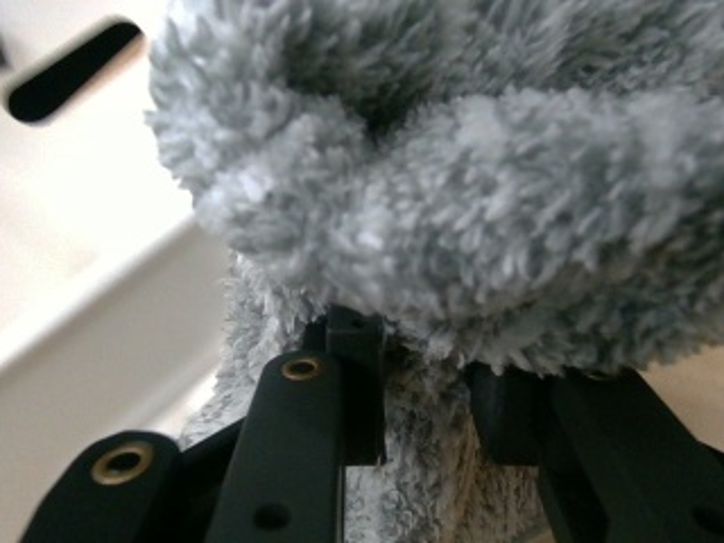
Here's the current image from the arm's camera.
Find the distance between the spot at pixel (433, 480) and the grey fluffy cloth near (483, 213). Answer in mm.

about 54 mm

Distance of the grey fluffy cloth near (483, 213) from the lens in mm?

about 57 mm

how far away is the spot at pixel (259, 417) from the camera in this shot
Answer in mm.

about 63 mm

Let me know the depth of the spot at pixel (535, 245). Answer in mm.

about 56 mm

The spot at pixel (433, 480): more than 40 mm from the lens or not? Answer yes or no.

yes

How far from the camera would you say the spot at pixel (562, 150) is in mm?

about 55 mm

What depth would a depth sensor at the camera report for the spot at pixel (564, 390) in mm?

about 68 mm

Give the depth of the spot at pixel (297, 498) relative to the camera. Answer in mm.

about 50 mm

